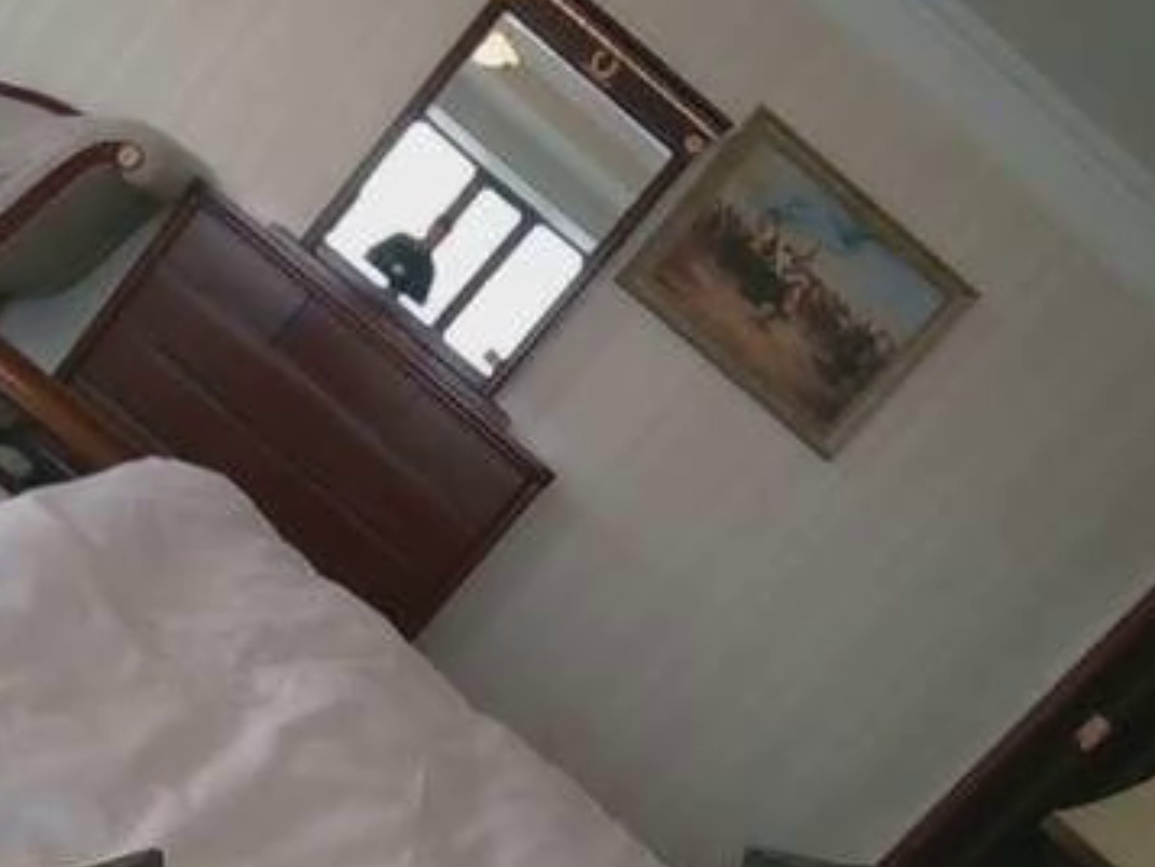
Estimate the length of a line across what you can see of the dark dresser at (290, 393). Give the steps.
True size ≈ 113.7 cm
Edges: (130, 275), (492, 542)
Size in pixels = √((492 - 130)² + (542 - 275)²) = 450 px
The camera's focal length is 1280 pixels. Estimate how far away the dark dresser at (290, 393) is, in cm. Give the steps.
Depth = focal length · true size / size in pixels = 1280 · 113.7 / 450 = 323.4 cm
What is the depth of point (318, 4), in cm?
351.0
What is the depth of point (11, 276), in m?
3.15
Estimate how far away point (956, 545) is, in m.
3.70
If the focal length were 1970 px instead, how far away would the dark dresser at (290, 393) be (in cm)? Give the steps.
Depth = focal length · true size / size in pixels = 1970 · 113.7 / 450 = 497.8 cm
